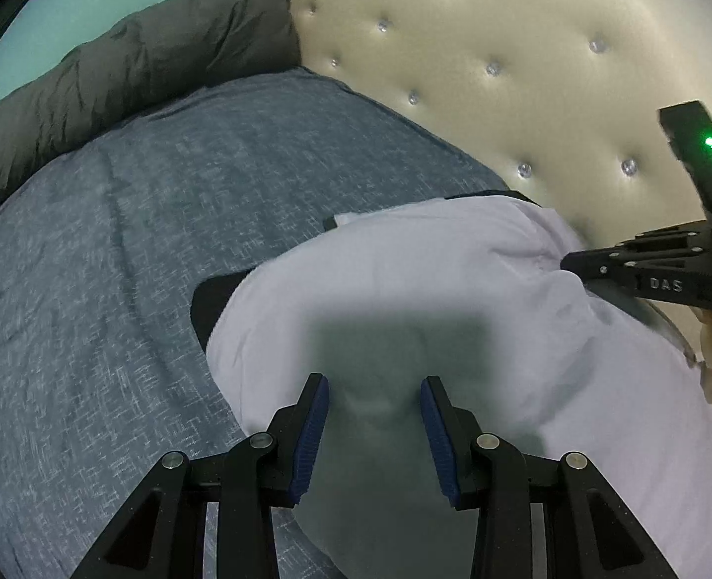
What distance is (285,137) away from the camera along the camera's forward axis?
361mm

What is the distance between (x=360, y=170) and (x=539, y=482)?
33.1cm

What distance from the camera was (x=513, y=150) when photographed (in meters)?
0.305

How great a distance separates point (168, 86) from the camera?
37.2 centimetres

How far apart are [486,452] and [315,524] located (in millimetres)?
86

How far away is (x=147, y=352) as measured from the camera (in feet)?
0.669

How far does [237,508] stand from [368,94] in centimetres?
52.1

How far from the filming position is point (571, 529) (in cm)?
3.9

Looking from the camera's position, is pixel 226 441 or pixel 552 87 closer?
pixel 226 441

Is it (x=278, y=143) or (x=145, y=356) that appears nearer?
(x=145, y=356)

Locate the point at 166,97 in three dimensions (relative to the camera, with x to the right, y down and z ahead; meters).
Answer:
(-0.336, -0.338, 0.390)

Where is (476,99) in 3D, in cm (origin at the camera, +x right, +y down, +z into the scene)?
(14.0, -23.3, 30.5)

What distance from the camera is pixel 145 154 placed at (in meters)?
0.337

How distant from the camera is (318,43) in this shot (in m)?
0.436

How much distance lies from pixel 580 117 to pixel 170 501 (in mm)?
391

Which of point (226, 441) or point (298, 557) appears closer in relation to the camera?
point (298, 557)

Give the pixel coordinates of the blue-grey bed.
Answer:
[123,261]

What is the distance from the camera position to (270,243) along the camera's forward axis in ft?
0.881
